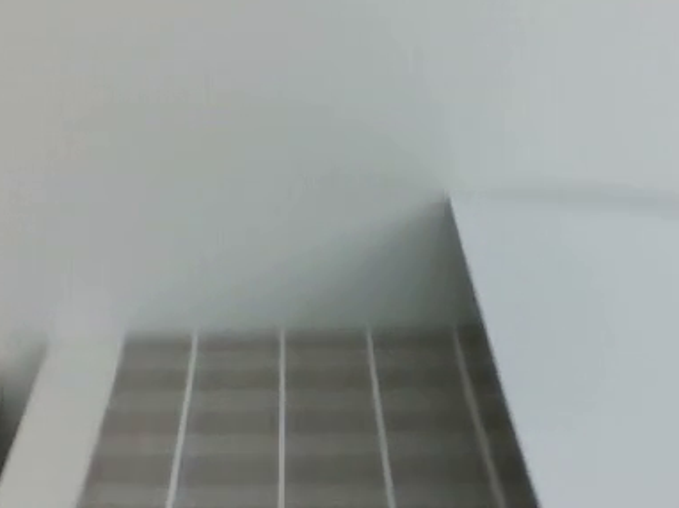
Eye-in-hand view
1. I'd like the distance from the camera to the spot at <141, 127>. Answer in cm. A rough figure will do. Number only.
56
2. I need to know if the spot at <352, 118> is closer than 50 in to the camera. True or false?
True.
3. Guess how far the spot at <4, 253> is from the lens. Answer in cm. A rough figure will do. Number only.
58
